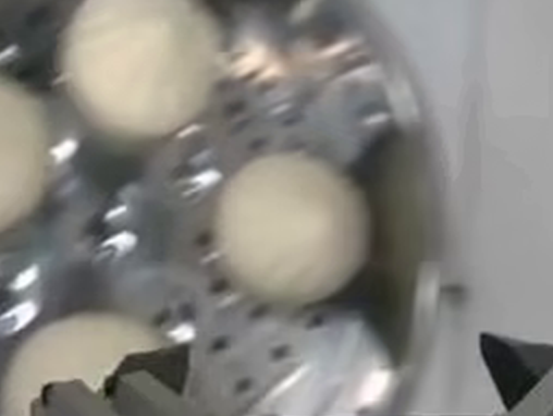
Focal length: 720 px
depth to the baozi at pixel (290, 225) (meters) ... 0.32
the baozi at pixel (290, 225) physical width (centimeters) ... 7
